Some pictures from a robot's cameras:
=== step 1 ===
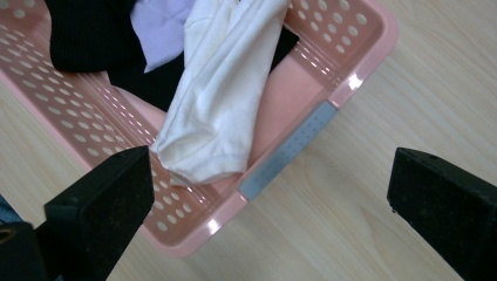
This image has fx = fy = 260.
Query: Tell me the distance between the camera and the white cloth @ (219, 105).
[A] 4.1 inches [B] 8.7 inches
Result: B
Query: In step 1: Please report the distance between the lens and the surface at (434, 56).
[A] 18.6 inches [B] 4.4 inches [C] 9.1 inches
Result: C
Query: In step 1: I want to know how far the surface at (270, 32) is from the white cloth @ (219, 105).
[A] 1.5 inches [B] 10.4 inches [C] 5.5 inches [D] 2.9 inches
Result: D
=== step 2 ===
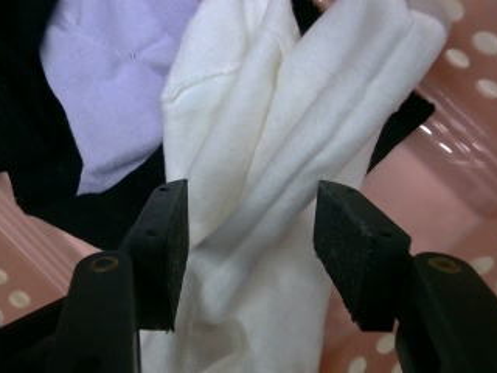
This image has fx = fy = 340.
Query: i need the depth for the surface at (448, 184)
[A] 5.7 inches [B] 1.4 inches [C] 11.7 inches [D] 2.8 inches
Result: A
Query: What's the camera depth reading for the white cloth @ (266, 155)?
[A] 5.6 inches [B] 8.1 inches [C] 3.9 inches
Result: C
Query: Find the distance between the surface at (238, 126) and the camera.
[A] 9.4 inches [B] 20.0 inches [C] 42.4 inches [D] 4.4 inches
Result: D
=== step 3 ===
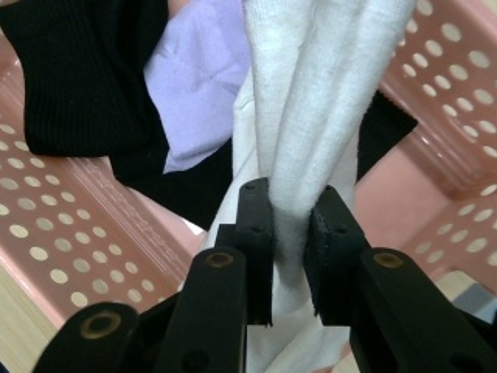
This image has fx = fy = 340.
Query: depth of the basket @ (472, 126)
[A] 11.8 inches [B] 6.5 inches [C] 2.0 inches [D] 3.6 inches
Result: B
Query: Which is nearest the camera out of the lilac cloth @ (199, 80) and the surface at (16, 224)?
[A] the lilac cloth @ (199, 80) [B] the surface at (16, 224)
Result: B
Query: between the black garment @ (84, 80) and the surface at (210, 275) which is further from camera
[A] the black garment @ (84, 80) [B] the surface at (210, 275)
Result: A
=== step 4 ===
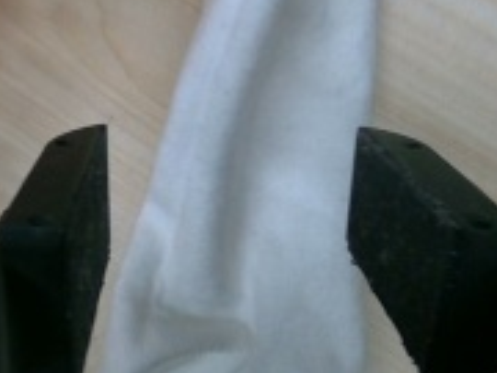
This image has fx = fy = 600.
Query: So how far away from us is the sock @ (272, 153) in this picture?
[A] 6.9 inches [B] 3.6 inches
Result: A
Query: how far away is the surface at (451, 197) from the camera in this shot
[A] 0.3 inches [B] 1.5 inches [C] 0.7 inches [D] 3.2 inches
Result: D
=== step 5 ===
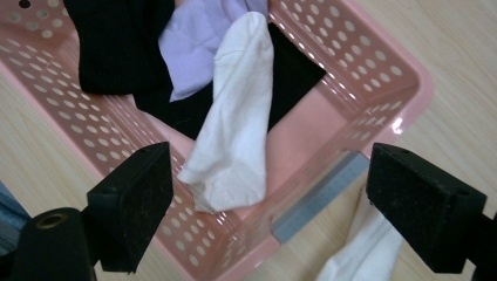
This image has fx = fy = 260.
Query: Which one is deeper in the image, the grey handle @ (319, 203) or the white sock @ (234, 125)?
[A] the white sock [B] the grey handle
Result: A
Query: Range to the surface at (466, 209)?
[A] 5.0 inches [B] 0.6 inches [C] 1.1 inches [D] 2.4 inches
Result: D
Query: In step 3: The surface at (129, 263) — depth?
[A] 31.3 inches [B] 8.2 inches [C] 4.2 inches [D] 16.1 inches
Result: B
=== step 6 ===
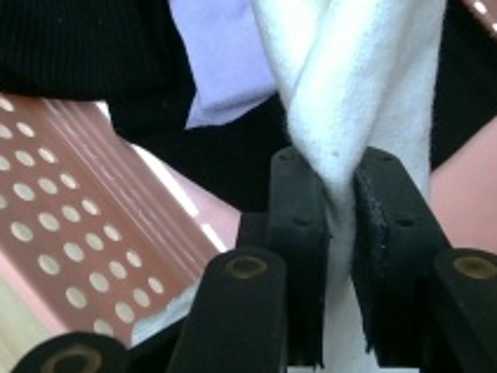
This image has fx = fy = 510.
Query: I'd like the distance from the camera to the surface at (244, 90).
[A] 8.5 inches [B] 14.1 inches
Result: A
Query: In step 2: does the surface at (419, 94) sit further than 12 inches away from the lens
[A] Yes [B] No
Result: B
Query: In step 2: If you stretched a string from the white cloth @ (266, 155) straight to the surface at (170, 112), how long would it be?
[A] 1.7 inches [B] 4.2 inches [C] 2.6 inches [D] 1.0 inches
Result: A
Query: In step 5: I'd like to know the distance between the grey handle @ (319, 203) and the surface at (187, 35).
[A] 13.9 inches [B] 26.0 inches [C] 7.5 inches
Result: C
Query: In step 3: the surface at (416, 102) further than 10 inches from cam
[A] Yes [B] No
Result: B
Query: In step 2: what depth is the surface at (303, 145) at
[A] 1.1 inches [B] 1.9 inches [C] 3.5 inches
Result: C
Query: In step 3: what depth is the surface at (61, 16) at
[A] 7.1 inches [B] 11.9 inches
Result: A
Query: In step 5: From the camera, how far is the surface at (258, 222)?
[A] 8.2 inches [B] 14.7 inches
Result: A
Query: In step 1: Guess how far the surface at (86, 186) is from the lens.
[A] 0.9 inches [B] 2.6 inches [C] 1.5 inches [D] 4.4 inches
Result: B
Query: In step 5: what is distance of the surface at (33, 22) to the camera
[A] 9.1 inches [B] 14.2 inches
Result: A
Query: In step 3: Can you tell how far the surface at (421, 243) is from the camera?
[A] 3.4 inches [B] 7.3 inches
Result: B
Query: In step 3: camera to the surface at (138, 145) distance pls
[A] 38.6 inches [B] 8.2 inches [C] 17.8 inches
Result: B
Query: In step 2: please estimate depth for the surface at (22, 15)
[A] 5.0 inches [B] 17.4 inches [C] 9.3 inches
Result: A
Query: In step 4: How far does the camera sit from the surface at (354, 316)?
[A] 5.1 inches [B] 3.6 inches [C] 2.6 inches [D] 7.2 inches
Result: D
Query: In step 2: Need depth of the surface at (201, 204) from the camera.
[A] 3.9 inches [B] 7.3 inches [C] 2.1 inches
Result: A
